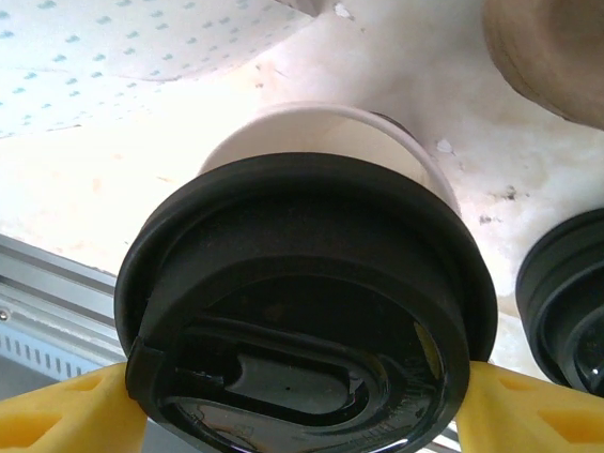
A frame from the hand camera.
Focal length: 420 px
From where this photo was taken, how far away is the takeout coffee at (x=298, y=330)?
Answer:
around 0.08 m
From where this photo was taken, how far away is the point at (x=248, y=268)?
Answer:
around 0.07 m
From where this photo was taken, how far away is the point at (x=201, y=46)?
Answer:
around 0.16 m
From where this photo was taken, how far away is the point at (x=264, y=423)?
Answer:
around 0.10 m
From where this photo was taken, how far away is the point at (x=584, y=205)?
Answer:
around 0.20 m
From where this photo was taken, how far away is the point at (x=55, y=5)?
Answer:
around 0.09 m
